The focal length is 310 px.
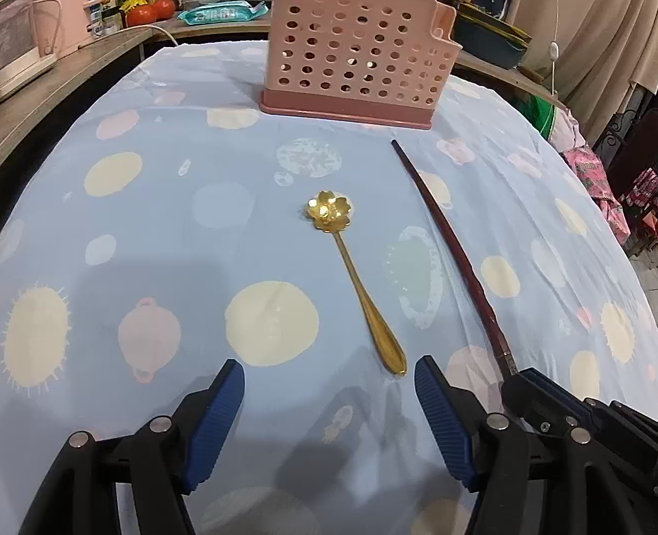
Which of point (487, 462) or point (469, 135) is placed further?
point (469, 135)

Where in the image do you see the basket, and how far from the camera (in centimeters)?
[356,58], 22.8 centimeters

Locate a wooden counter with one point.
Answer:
(0, 119)

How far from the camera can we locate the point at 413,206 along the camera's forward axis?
0.22 m

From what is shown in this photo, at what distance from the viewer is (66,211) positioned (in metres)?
0.17

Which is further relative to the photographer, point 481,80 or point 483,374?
point 481,80

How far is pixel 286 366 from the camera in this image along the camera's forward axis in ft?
0.45

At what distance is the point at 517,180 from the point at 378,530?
1.070 feet

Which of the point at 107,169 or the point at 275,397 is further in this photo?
the point at 107,169

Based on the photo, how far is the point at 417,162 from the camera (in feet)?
0.82

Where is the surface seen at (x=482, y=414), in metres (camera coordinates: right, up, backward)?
(0.046, -0.043, -0.076)

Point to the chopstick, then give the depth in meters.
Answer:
[452,250], 0.197 meters

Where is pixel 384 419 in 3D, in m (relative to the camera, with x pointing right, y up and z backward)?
(0.026, -0.070, -0.129)

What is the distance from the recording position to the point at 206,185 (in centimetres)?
19.6

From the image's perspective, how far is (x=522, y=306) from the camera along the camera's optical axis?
181mm

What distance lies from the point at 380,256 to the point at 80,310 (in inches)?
7.09

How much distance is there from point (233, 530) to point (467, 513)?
0.359 ft

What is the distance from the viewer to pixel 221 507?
0.09 meters

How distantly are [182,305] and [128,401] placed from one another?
57mm

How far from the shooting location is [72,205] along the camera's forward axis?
0.552 ft
